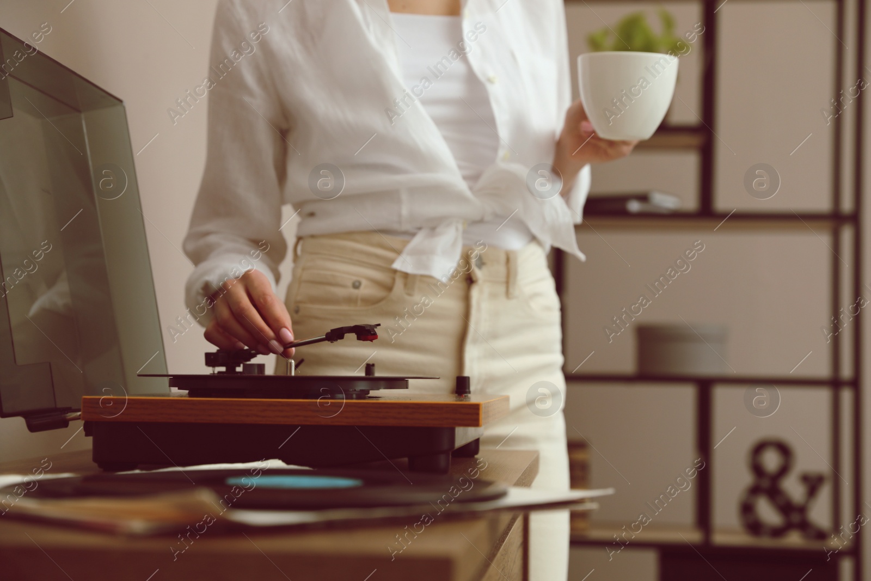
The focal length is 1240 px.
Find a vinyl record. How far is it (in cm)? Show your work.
Pixel: (282, 486)
Edges: (0, 489), (505, 489)
Size in pixels = 505 - 0 = 505 px
Actual size: about 34.5 cm
Distance = focal length * actual size / size in pixels = 1240 * 34.5 / 505 = 84.7 cm
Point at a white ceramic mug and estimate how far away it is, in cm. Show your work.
Pixel: (626, 91)
Edges: (581, 98), (674, 84)
Size in pixels = sqrt((674 - 581)^2 + (98 - 84)^2) = 94 px
Actual size: about 10.6 cm
Distance = focal length * actual size / size in pixels = 1240 * 10.6 / 94 = 139.8 cm
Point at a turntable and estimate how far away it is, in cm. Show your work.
Pixel: (287, 418)
Edges: (82, 418), (507, 411)
Size in pixels = sqrt((507 - 82)^2 + (418 - 411)^2) = 425 px
Actual size: about 34.8 cm
Distance = focal length * actual size / size in pixels = 1240 * 34.8 / 425 = 101.5 cm
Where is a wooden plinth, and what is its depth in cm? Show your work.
Pixel: (305, 409)
Edges: (82, 409), (507, 409)
Size in pixels = 507 - 82 = 425 px
Actual size: about 34.3 cm
Distance = focal length * actual size / size in pixels = 1240 * 34.3 / 425 = 100.1 cm
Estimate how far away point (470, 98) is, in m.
1.582
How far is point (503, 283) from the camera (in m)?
1.475
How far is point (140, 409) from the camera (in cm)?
101.4
